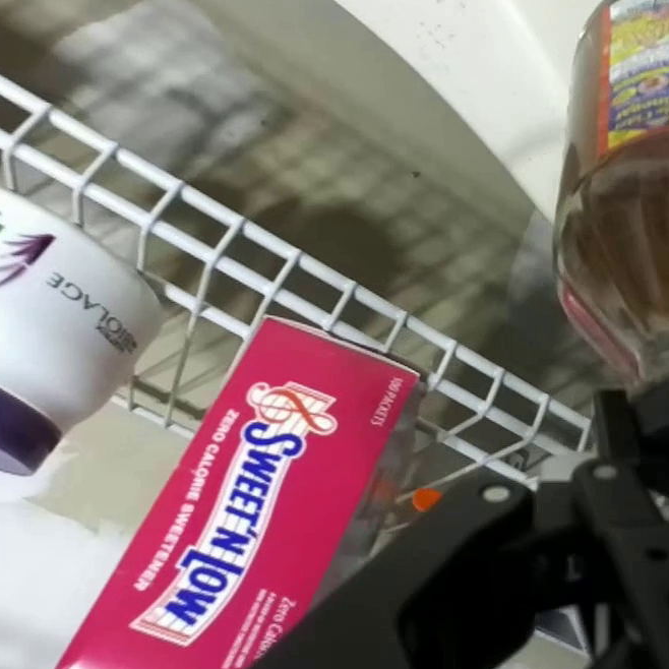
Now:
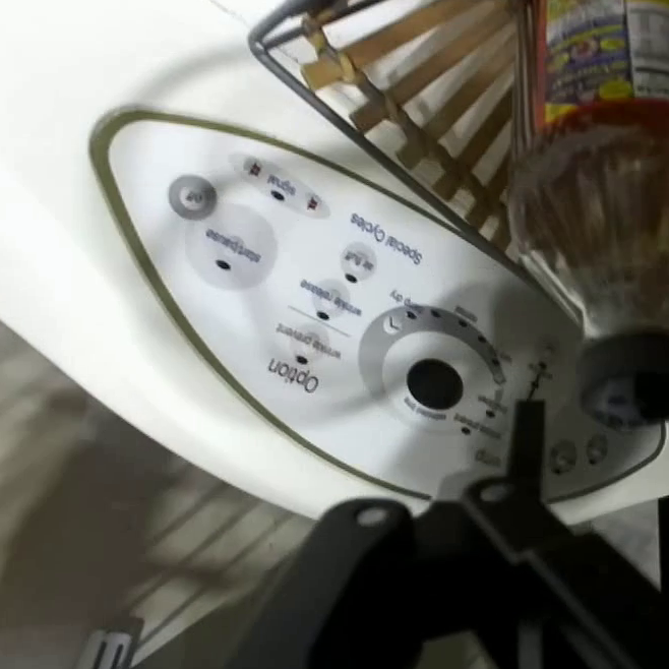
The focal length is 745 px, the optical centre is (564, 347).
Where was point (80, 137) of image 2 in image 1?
hidden
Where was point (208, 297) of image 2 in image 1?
hidden
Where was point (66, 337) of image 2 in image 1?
hidden
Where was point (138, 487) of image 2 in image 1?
[530, 356]
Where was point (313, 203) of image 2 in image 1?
out of view
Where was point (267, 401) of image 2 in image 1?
out of view
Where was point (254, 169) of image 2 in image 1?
out of view
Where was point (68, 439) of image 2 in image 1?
[491, 313]
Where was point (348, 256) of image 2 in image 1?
out of view
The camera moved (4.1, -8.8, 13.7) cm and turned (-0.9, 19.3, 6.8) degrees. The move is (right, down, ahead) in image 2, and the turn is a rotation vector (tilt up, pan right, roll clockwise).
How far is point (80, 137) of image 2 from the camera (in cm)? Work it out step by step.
In image 1: hidden, so can't triangulate
Depth by eye: about 29.2 cm
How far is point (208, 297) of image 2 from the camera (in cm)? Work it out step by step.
In image 1: hidden, so can't triangulate
Depth by eye: about 32.4 cm
